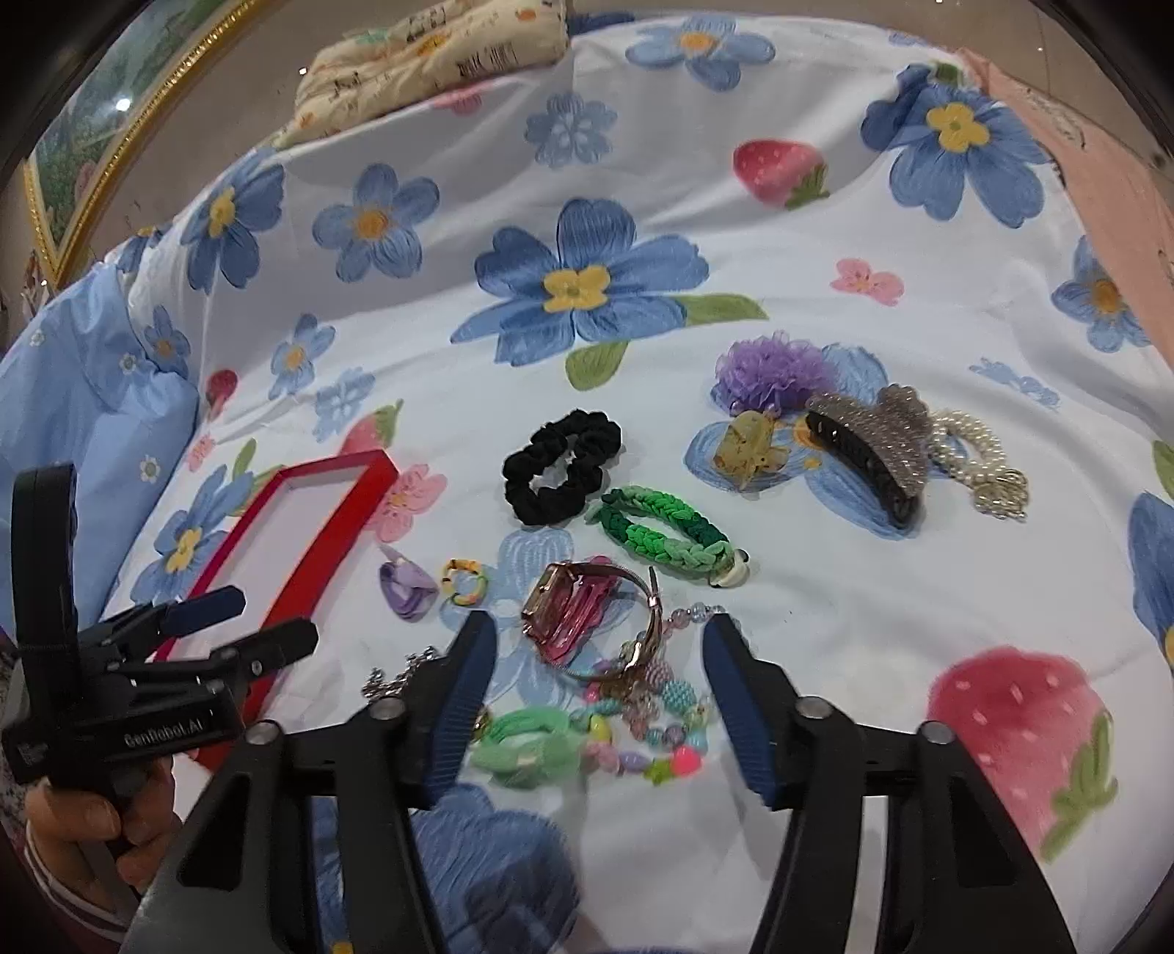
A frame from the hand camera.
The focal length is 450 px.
### Where in the image can you see a watch?
(547, 597)

